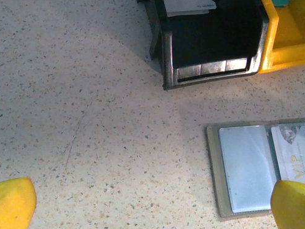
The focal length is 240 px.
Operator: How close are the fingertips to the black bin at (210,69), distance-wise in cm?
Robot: 20.8cm
